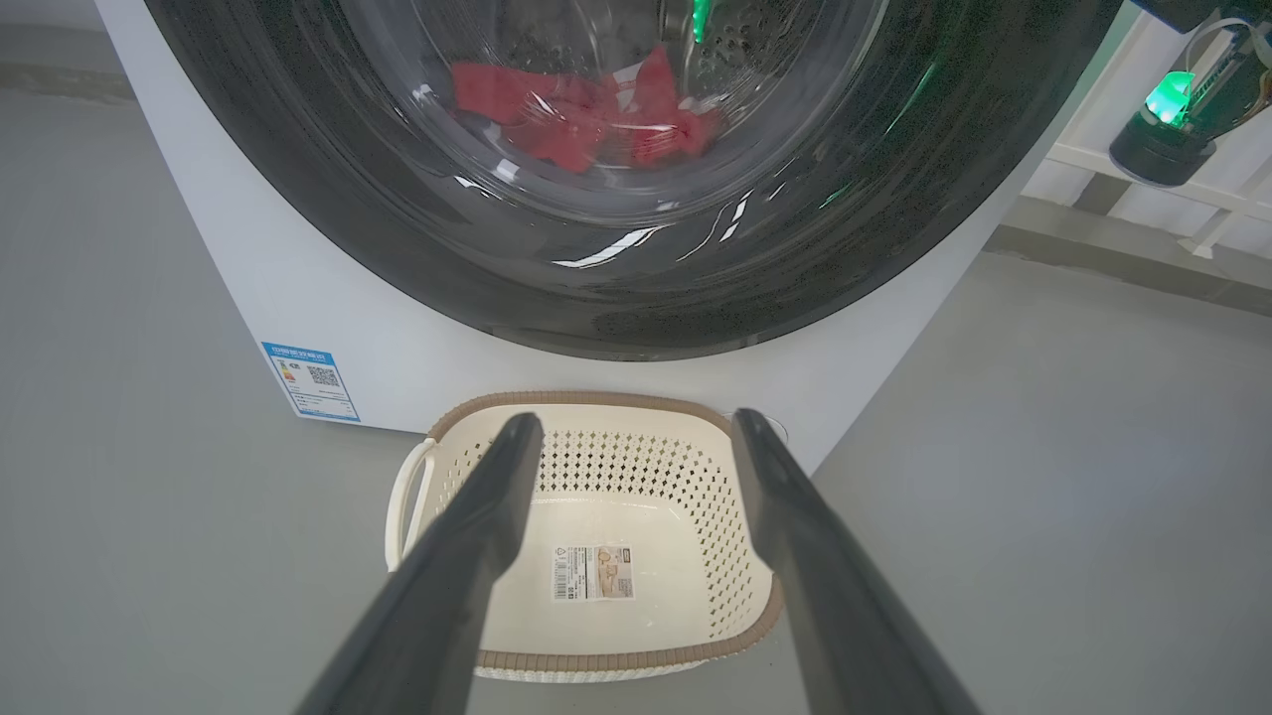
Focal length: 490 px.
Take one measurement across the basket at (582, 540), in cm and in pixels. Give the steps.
Physical span ≈ 22.7 cm
Edge pixels: (578, 393), (586, 681)
Span in the image = √((586 - 578)² + (681 - 393)²) = 288 px
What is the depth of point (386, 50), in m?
0.29
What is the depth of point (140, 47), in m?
0.27
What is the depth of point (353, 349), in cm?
44.1
